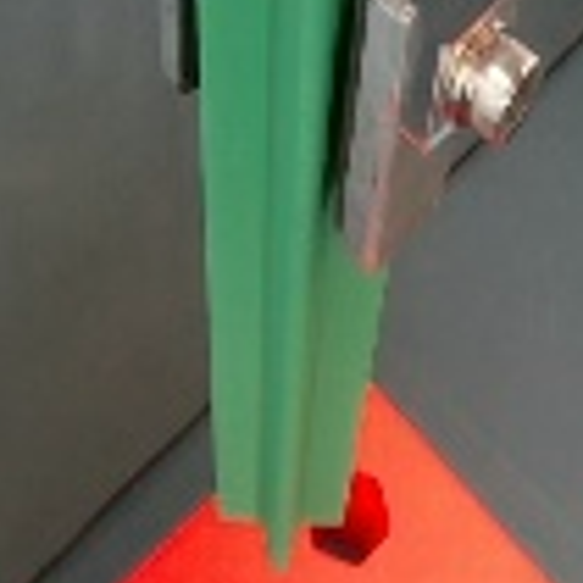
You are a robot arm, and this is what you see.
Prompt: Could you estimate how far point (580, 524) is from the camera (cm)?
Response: About 41.8 centimetres

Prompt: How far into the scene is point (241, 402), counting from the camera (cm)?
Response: About 19.0 centimetres

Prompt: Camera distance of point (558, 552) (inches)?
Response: About 16.1 inches

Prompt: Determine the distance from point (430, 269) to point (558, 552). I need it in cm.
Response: About 13.7 centimetres

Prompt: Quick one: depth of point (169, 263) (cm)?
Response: About 41.8 centimetres

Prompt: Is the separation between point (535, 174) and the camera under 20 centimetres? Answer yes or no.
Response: No

